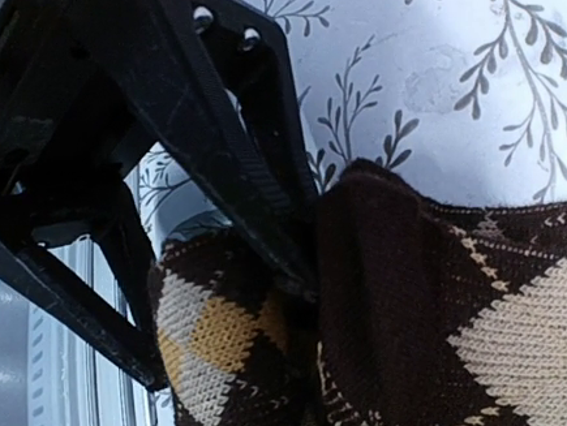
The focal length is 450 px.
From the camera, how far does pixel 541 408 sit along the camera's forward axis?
0.213 ft

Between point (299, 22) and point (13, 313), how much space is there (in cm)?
26.9

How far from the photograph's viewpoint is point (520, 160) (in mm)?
92

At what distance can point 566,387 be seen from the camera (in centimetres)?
6.4

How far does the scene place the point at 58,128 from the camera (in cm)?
11.5

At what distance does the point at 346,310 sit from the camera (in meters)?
0.08

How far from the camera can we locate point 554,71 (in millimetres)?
91

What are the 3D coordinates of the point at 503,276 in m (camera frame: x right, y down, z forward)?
(0.042, 0.011, 0.077)

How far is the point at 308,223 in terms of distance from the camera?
99 mm

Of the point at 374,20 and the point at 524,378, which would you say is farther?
the point at 374,20

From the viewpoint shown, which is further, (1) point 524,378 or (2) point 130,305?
(2) point 130,305

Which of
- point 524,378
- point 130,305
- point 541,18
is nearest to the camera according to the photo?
point 524,378

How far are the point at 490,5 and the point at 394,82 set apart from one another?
1.46 inches

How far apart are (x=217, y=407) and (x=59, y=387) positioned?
160mm

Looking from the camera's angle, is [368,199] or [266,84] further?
[266,84]

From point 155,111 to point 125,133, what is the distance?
62 millimetres

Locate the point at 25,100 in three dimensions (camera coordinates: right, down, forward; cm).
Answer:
(-6.0, -2.8, 9.1)

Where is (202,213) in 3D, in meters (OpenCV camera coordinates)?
(-0.029, 0.000, 0.159)

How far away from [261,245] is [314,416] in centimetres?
3.8

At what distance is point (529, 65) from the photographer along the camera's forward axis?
96 millimetres

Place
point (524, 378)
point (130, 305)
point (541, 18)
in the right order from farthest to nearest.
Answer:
point (130, 305) > point (541, 18) > point (524, 378)

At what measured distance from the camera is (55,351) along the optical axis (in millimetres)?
208
